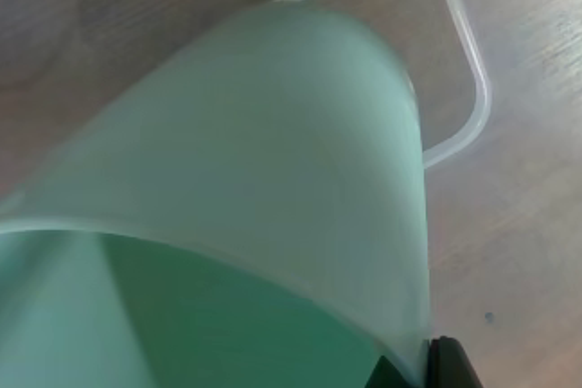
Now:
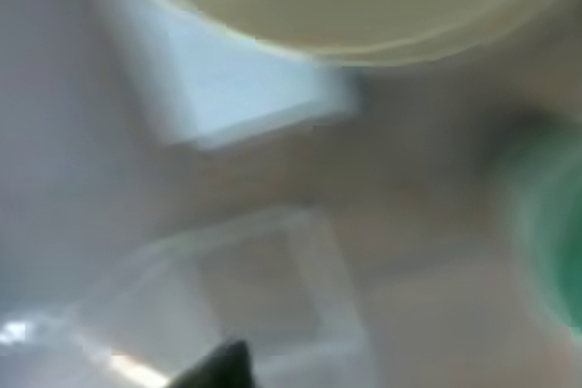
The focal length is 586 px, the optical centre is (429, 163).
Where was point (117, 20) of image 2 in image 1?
out of view
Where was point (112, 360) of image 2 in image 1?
out of view
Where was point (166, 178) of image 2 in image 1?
out of view
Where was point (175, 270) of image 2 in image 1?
out of view
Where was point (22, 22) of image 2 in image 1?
out of view
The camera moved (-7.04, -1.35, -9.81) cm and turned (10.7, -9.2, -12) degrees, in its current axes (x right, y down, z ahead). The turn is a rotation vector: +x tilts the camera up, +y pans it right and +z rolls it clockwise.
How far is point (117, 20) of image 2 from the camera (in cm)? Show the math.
Match in image 1: out of view, so can't triangulate
Depth by eye ≈ 24.8 cm
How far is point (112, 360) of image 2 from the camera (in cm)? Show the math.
Match in image 1: out of view, so can't triangulate
Depth by eye ≈ 28.5 cm
